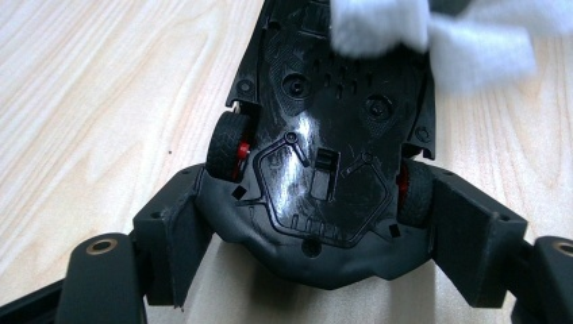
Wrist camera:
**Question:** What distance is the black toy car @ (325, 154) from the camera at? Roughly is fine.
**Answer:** 8 cm

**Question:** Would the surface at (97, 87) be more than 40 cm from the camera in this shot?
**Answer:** no

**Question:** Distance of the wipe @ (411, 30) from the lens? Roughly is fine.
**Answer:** 8 cm

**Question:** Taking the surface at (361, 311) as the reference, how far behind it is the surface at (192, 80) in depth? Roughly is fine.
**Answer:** 5 cm

